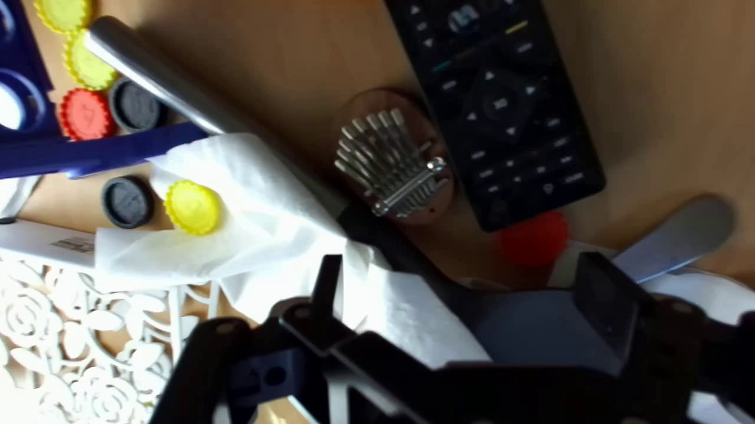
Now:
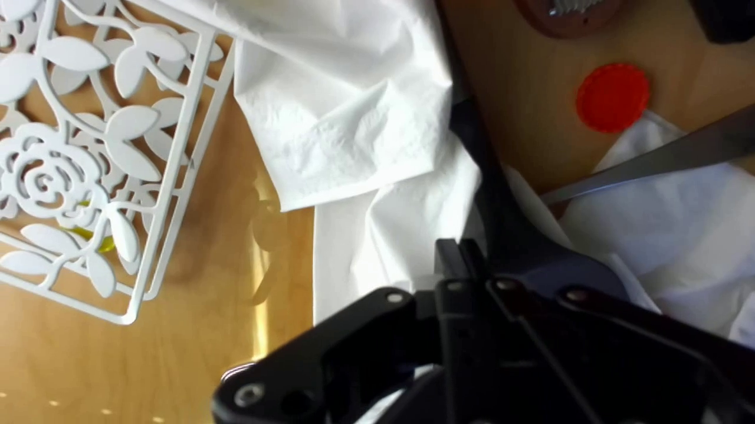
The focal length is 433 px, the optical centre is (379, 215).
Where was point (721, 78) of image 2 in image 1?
[633, 195]
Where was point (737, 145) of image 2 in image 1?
[681, 255]
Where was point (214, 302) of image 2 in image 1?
out of view
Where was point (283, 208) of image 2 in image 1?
hidden
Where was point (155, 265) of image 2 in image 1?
out of view
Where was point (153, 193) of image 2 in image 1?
hidden
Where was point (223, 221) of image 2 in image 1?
hidden
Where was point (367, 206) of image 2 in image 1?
hidden
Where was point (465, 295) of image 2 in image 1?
on the gripper
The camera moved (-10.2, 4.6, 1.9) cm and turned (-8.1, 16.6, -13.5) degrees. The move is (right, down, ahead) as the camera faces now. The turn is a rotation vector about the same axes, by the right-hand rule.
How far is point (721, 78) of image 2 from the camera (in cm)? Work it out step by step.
Same point in image 1: (633, 195)
Lens distortion: small
With the camera's turn undone = (633, 195) rotated by (8.1, -16.6, 13.5) degrees = (492, 179)
Shift in x = 492 - 721 = -229 px
Pixels from centre = 492 - 379 = 113 px
Depth = (focal length * move right - pixels from centre * move ahead) / shift = (433 * (-10.2) - 113 * 1.9) / (-229) = (-4416.6 - 214.7) / (-229) = -4631.3 / (-229) = 20.2 cm
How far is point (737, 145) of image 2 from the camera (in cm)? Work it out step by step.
Same point in image 1: (681, 255)
Lens distortion: small
With the camera's turn undone = (681, 255) rotated by (8.1, -16.6, 13.5) degrees = (513, 239)
Shift in x = 513 - 737 = -224 px
Pixels from centre = 513 - 379 = 134 px
Depth = (focal length * move right - pixels from centre * move ahead) / shift = (433 * (-10.2) - 134 * 1.9) / (-224) = (-4416.6 - 254.6) / (-224) = -4671.2 / (-224) = 20.9 cm
